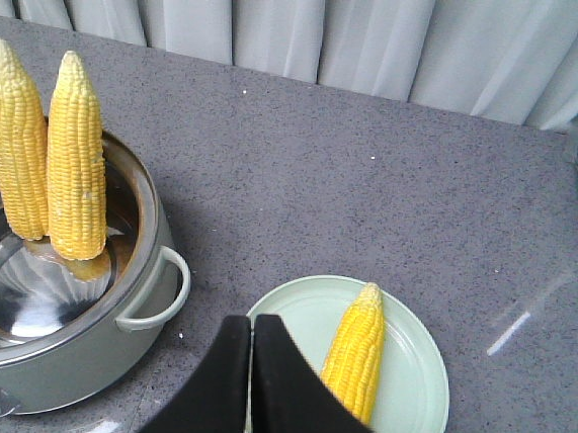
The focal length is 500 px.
Query: With col = int(2 * x / width), which index would the green plate at (412, 400) get, column 1 or column 0?
Result: Column 1
Query: Swinging the camera right or left: which one points it more at the pot at (75, 323)?
Result: Left
